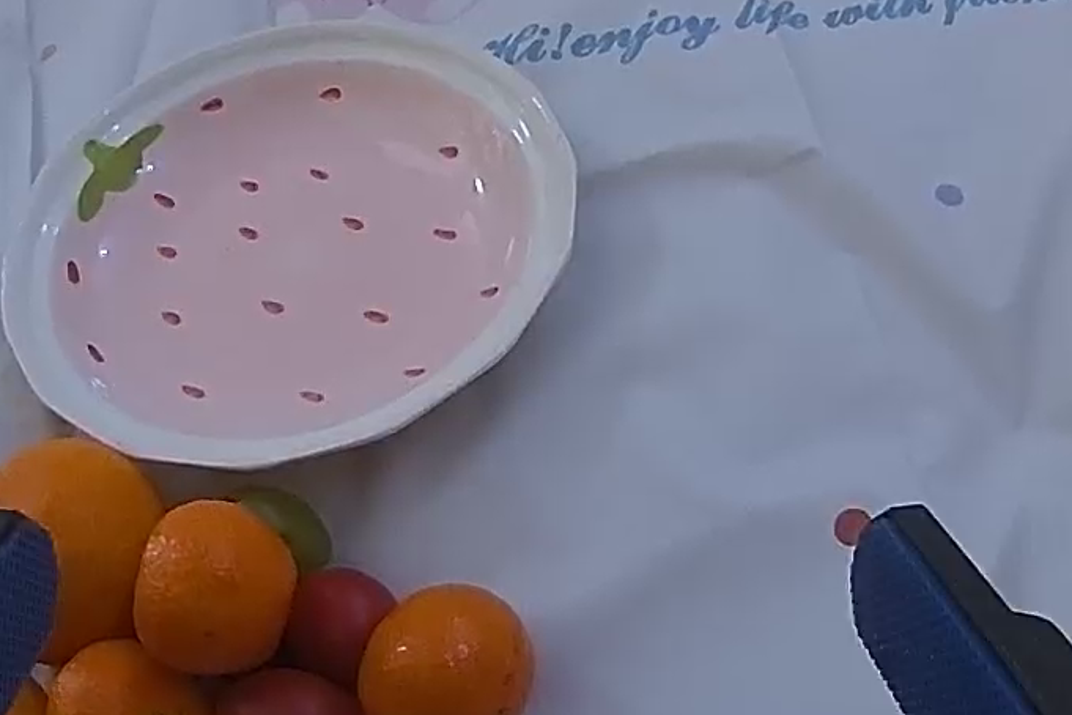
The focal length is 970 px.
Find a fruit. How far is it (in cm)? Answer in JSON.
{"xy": [218, 588], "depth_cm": 21.2}
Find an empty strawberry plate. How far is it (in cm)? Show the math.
Position in the image: (509, 279)
Endpoints: (10, 339), (570, 152)
Span in the image = sqrt((570 - 10)**2 + (339 - 152)**2) = 590 px
Actual span ~ 19.7 cm
Distance = focal length * actual span / span in the image = 970 * 19.7 / 590 = 32.4 cm
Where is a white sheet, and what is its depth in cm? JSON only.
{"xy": [806, 374], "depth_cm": 27.0}
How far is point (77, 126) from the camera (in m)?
0.391
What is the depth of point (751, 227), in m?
0.308
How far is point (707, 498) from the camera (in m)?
0.248
